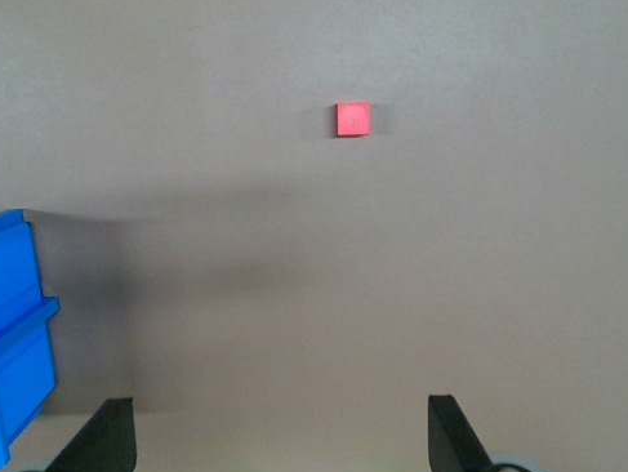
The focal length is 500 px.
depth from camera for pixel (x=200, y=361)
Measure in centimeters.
The depth is 65.6 centimeters.
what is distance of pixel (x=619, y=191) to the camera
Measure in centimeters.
Around 60.0 centimeters.
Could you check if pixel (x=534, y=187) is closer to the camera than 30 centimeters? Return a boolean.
False
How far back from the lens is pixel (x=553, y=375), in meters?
Around 0.662 meters.
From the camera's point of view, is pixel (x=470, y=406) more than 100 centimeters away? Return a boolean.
False
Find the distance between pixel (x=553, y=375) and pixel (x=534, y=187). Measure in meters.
Close to 0.257 meters.
